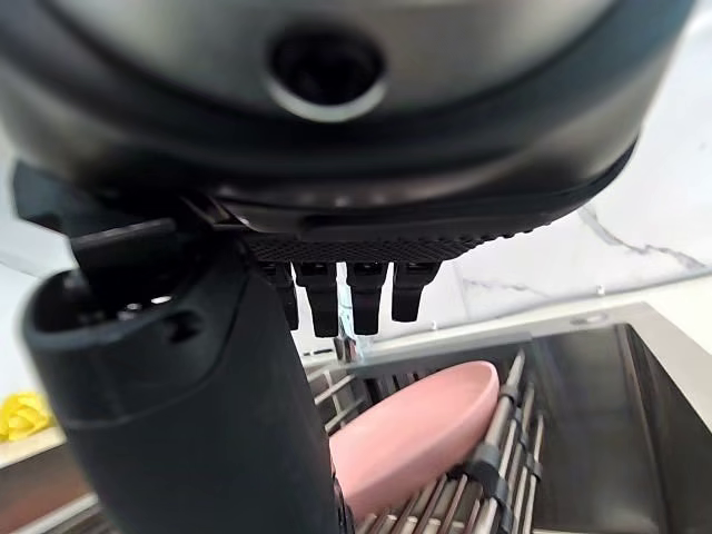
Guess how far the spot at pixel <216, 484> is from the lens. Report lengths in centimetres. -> Close to 6.1 centimetres.
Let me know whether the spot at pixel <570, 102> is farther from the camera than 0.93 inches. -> Yes.
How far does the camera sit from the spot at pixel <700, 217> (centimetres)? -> 36.6 centimetres from the camera.
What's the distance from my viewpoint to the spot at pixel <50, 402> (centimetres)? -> Roughly 5.2 centimetres from the viewpoint.
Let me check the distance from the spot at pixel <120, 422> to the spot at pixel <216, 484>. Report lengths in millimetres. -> Just about 21 millimetres.
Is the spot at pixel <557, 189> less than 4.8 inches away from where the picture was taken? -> Yes.
